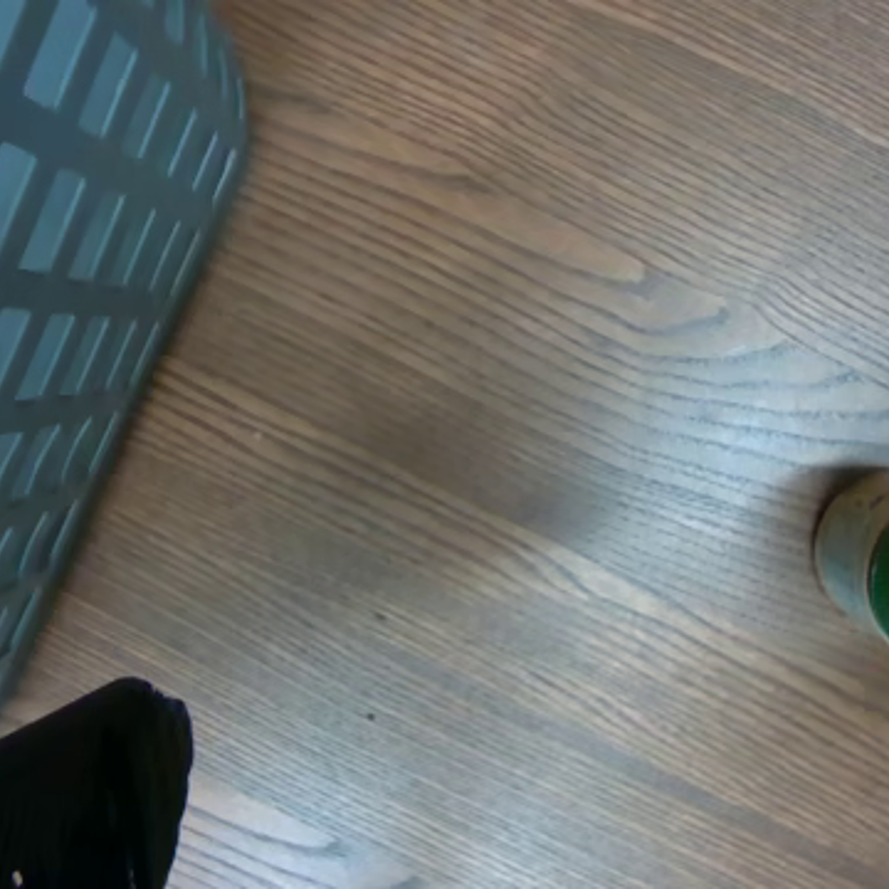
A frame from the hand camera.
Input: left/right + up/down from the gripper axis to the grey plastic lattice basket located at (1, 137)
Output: In the end effector's frame, pointing the fingers straight at the grey plastic lattice basket located at (1, 137) calls for a shift of 0.115 m left and 0.057 m up.
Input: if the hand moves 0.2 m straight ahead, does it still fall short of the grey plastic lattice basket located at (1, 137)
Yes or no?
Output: no
